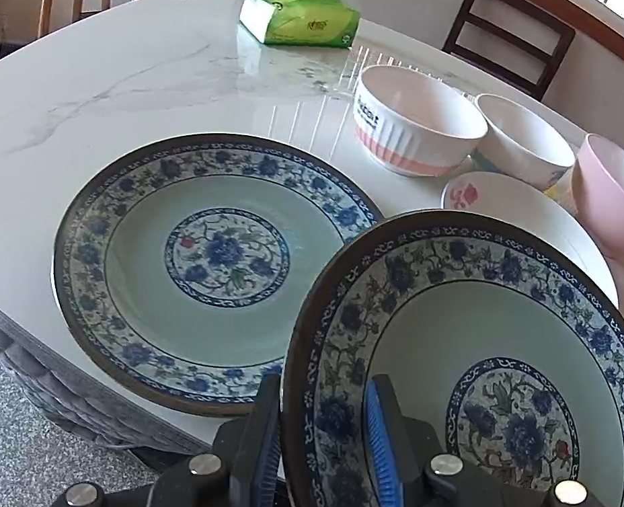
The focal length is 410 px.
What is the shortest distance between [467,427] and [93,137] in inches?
12.26

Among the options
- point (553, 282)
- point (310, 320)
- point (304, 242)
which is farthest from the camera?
point (304, 242)

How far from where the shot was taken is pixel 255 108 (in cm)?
34.9

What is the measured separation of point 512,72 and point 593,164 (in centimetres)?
91.0

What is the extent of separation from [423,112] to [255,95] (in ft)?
0.51

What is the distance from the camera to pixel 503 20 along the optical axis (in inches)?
37.15

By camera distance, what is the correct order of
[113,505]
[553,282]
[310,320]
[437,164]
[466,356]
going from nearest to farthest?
[113,505], [310,320], [466,356], [553,282], [437,164]

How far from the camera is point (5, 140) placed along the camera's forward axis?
0.848 ft

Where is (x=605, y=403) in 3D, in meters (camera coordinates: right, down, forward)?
(0.141, 0.070, 0.152)

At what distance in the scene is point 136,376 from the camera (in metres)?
0.16

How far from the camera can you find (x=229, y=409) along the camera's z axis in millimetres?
165

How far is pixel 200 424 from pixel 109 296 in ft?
0.25

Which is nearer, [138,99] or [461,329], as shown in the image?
[461,329]

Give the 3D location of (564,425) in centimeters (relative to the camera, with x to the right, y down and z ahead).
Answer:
(11.4, 7.7, 14.9)

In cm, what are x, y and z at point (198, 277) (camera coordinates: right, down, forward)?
(-6.0, 1.2, 21.1)

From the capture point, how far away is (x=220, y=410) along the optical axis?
16.4cm

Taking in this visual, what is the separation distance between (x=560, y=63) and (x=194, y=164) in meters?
1.16

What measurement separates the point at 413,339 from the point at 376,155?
0.659 ft

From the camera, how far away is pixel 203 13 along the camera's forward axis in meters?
0.50

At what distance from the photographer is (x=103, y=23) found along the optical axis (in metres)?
0.43

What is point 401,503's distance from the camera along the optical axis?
0.218ft

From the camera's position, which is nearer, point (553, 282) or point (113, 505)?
point (113, 505)

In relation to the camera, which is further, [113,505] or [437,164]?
[437,164]
